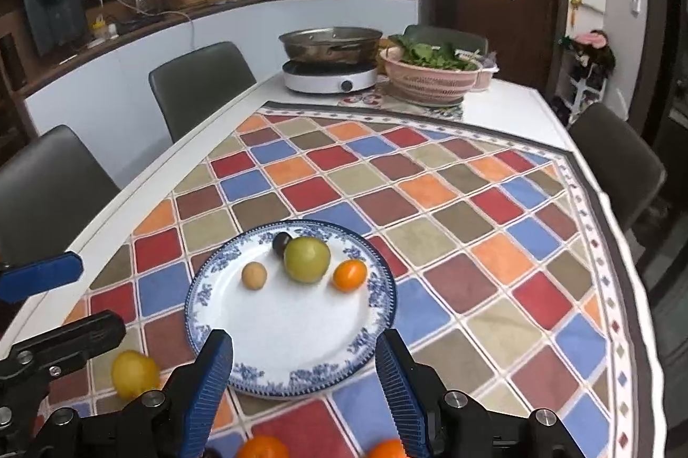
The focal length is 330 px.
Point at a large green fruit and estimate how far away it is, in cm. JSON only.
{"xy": [305, 255], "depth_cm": 32.0}
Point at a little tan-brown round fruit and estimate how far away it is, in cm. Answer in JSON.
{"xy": [253, 275], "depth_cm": 33.8}
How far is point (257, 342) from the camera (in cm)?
30.1
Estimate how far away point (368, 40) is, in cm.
62.2
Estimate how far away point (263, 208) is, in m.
0.446
